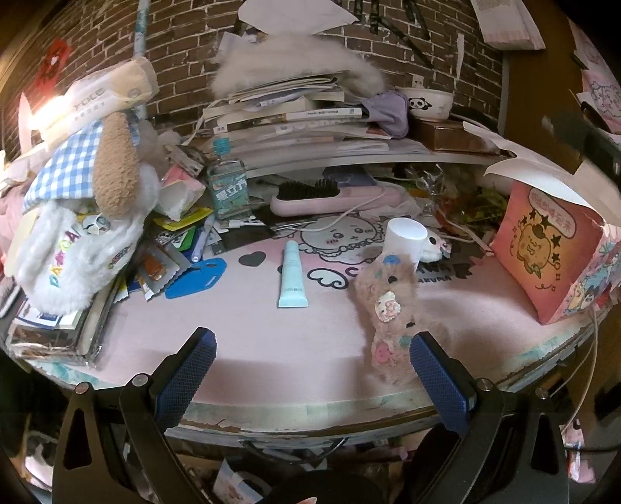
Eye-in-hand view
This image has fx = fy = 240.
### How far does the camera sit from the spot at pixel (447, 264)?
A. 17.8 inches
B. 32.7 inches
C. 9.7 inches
C

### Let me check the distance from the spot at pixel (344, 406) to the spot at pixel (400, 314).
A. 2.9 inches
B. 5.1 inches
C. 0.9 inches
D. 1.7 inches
A

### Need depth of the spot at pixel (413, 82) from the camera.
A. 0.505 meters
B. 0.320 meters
A

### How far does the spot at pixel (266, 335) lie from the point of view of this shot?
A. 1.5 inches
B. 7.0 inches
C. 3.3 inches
B

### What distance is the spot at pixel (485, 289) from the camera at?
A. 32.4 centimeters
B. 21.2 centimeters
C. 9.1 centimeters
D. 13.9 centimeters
B

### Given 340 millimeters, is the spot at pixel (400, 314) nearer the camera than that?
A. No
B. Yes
B

